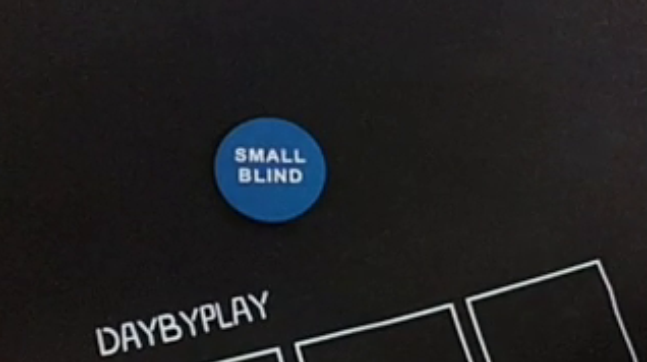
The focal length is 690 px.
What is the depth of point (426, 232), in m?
0.306
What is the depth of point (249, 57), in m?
0.320
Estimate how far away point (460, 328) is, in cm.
29.1
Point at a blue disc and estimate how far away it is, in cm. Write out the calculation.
Location: (269, 167)
Edge pixels: (219, 145), (320, 195)
Size in pixels = √((320 - 219)² + (195 - 145)²) = 113 px
True size ≈ 4.9 cm
Distance = focal length · true size / size in pixels = 690 · 4.9 / 113 = 29.9 cm
